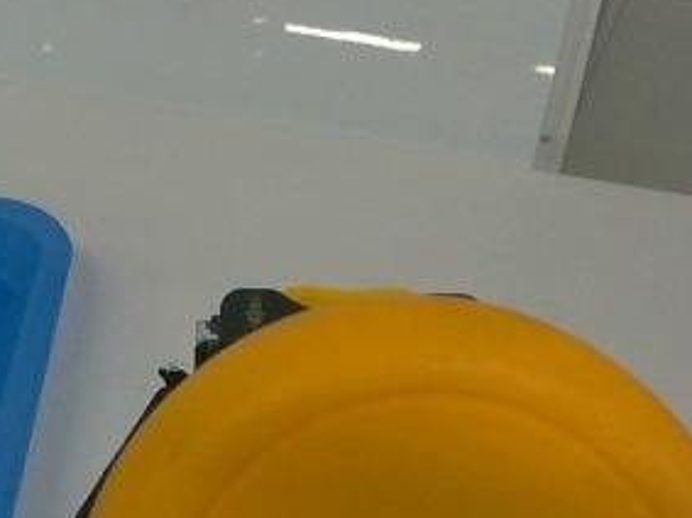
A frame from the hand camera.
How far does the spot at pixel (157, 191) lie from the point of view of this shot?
527 mm
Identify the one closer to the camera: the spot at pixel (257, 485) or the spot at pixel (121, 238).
The spot at pixel (257, 485)
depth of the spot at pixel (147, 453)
65 mm
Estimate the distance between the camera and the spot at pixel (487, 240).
565 mm
